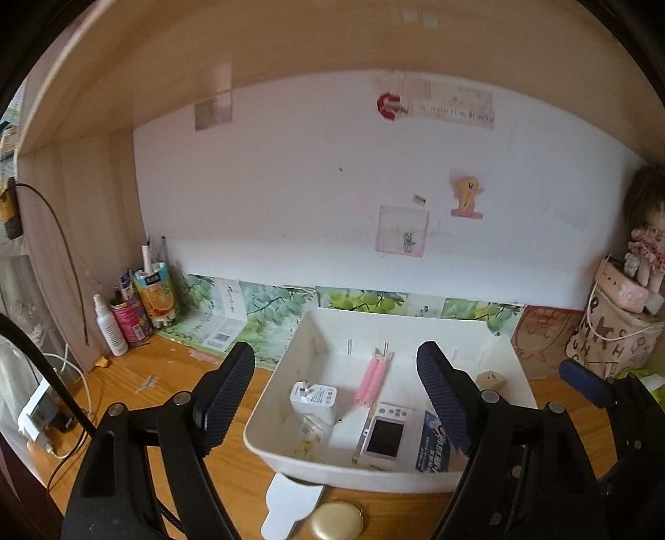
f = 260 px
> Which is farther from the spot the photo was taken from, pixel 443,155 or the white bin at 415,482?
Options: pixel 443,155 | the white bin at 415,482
pixel 443,155
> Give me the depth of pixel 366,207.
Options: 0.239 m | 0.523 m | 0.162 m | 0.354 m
0.354 m
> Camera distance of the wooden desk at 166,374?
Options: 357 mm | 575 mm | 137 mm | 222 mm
357 mm
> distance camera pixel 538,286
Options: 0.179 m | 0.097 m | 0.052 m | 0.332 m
0.332 m
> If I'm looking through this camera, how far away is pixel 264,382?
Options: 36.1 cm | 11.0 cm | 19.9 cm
36.1 cm
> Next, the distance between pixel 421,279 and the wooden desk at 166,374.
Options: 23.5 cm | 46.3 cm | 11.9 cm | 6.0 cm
46.3 cm
